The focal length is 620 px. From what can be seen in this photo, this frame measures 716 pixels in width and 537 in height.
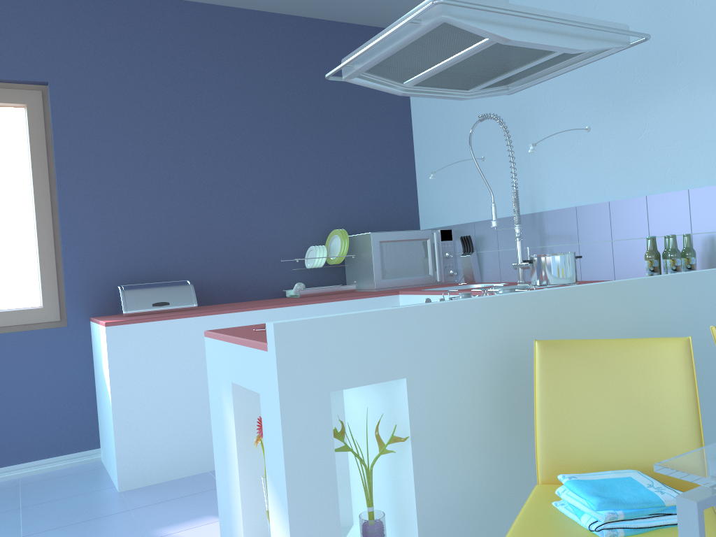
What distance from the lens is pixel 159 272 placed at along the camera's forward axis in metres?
3.42

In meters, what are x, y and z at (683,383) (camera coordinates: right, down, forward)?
(0.71, 0.25, 1.36)

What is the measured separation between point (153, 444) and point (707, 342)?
231 centimetres

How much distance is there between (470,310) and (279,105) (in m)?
2.52

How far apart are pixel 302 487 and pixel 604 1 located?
259 centimetres

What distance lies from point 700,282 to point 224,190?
2.50 meters

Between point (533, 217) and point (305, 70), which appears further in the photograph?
point (305, 70)

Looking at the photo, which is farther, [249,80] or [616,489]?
[249,80]

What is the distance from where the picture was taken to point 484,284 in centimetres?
356

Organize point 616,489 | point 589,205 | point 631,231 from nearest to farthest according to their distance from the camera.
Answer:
point 616,489 → point 631,231 → point 589,205

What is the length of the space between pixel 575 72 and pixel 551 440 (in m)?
2.19

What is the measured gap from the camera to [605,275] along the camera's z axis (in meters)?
2.96

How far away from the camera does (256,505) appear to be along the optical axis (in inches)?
68.6

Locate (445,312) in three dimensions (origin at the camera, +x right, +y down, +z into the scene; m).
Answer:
(0.23, 0.12, 1.64)

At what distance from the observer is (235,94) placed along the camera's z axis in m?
3.67

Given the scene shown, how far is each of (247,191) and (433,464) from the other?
2445 mm

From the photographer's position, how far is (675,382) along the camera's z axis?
1.37 meters

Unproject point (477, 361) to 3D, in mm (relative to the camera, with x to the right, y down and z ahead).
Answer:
(327, 254, 1689)

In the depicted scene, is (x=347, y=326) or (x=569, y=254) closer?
(x=347, y=326)

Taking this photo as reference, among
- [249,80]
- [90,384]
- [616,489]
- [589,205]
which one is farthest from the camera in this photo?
[249,80]

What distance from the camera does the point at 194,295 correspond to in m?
3.21

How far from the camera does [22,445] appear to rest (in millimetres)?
3076

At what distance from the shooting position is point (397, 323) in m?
1.57
